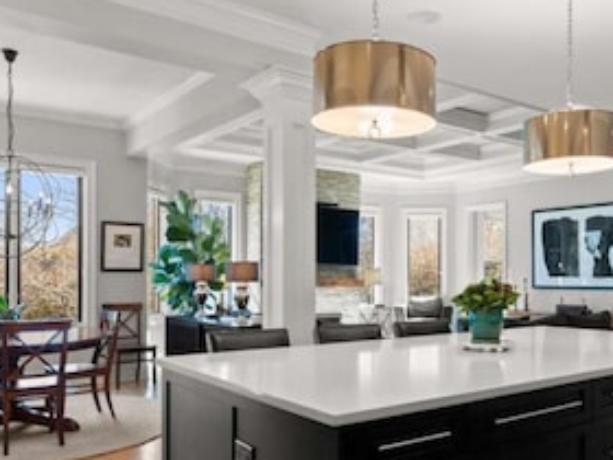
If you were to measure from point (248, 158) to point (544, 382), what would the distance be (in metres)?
7.12

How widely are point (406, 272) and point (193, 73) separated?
5.73 m

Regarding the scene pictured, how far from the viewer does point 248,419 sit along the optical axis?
6.48ft

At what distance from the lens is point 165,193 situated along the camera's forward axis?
8569 millimetres

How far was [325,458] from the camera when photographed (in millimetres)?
1614

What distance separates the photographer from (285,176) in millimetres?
4655

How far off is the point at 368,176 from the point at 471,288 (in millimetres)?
7342

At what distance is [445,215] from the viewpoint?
1054cm

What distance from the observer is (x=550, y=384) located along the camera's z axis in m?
2.04

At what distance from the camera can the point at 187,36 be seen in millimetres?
4170

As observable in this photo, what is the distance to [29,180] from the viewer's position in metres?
7.30

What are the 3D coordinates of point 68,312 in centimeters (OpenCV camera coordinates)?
(-262, 96, 746)

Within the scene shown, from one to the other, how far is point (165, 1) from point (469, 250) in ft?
24.3

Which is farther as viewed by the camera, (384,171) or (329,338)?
(384,171)

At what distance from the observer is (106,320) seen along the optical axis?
6.39 metres

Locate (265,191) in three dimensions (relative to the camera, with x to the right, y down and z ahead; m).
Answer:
(-0.27, -0.27, 4.87)

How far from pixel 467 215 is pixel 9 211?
6.66 meters

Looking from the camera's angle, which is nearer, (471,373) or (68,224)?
(471,373)

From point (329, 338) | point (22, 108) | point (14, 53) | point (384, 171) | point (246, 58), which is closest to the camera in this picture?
point (329, 338)

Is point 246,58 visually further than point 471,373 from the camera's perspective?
Yes

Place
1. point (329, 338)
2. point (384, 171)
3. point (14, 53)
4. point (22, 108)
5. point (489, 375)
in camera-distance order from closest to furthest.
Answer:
point (489, 375)
point (329, 338)
point (14, 53)
point (22, 108)
point (384, 171)

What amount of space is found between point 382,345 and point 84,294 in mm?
5101

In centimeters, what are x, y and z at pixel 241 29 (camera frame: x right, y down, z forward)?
(-38, -128, 428)
